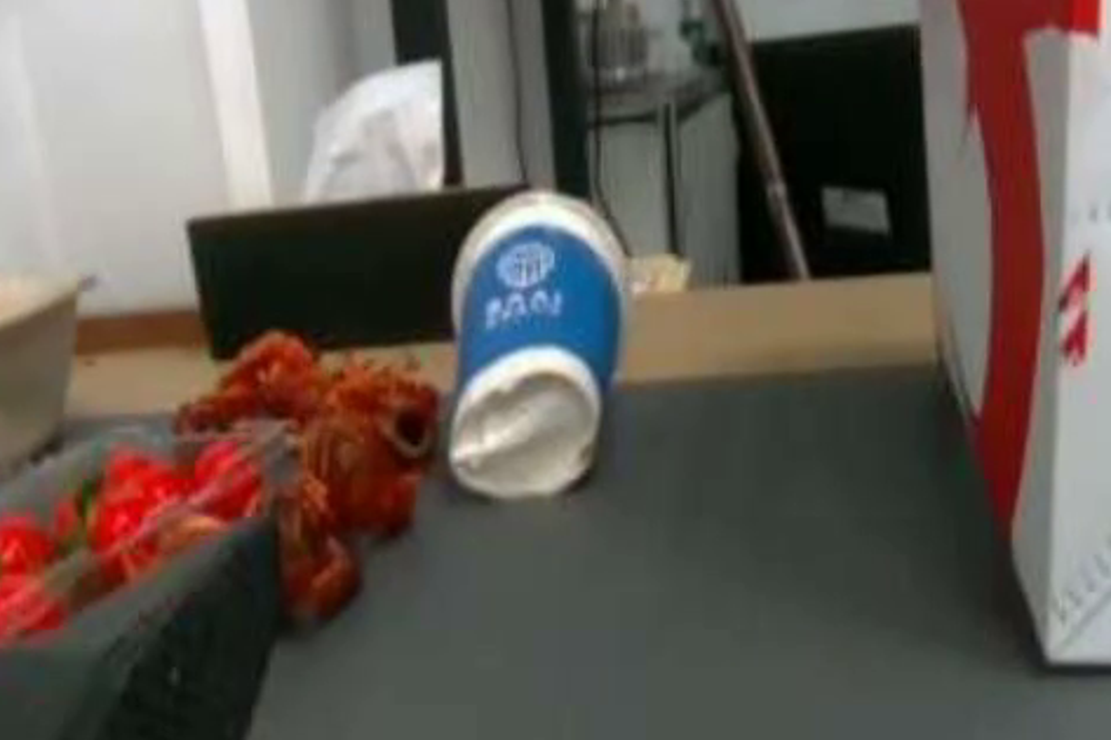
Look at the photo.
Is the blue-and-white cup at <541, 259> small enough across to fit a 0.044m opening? no
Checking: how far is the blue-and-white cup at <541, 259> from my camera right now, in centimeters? 53.9cm
